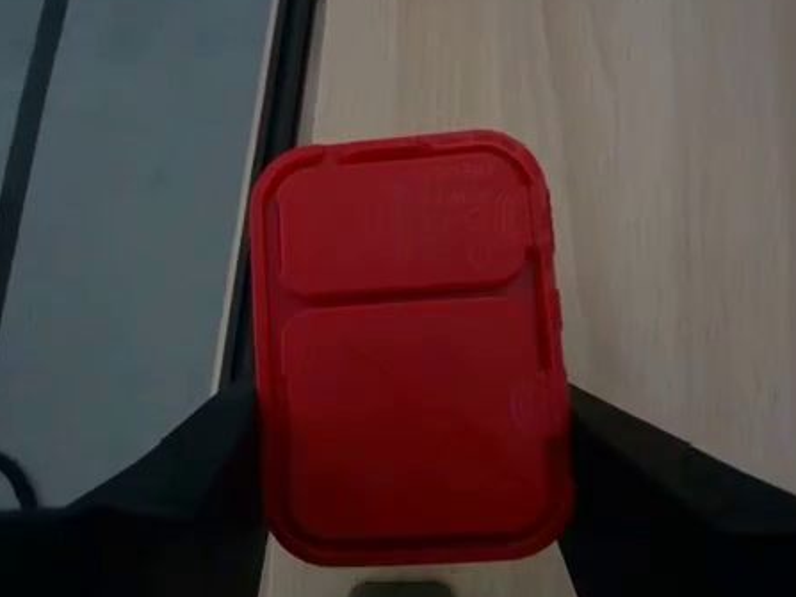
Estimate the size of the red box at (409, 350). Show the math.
Real span ≈ 6.2 cm
Edge pixels: (395, 138), (424, 564)
Span in pixels = sqrt((424 - 395)^2 + (564 - 138)^2) = 427 px
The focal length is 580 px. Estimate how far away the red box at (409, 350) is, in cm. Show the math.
Distance = focal length * real span / span in pixels = 580 * 6.2 / 427 = 8.4 cm
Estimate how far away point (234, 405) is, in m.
0.086
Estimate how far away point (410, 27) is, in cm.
20.0
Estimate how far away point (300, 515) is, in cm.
8.1
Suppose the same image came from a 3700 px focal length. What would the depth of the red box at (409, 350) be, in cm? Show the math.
Distance = focal length * real span / span in pixels = 3700 * 6.2 / 427 = 53.7 cm
